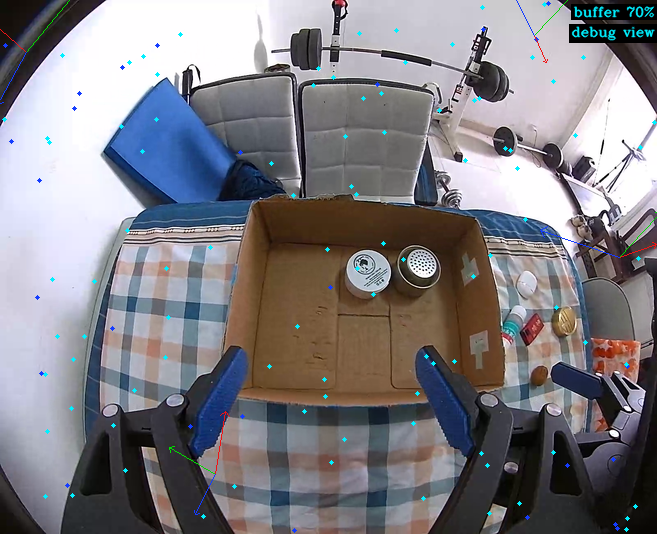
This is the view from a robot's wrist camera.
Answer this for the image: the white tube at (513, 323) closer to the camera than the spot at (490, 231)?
Yes

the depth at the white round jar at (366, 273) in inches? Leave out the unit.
14.7

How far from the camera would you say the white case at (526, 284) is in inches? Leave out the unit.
15.5

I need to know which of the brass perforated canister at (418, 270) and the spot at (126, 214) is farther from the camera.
spot at (126, 214)

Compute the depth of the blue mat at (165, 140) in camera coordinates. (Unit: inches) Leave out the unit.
20.3

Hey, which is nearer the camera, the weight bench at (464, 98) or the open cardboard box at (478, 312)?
open cardboard box

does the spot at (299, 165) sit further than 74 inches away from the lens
No

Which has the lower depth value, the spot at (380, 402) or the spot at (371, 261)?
spot at (380, 402)

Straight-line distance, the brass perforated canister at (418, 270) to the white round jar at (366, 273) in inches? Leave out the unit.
3.0

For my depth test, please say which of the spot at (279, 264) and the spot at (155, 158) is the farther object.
spot at (155, 158)

